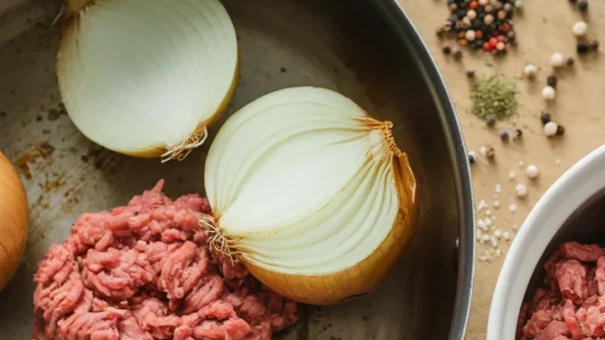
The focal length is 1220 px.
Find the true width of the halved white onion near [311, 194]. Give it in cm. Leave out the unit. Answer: 7.9
